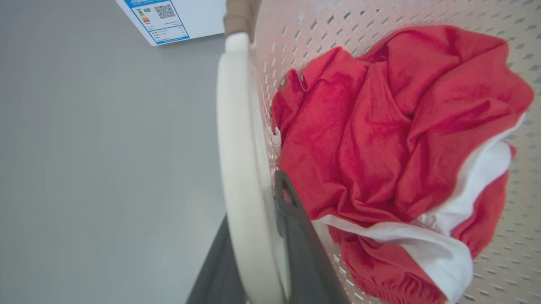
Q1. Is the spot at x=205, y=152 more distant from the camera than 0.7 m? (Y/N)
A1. N.

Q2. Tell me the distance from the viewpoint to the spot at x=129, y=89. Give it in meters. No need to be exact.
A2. Approx. 0.37 m.

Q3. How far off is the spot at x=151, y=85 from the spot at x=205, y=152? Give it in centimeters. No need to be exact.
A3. Approx. 17 cm.

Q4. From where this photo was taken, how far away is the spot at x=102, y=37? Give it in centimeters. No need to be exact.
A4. Approx. 40 cm.

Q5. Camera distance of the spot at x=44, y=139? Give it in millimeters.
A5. Approx. 363 mm.

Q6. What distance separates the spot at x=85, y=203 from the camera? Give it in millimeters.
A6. Approx. 335 mm.

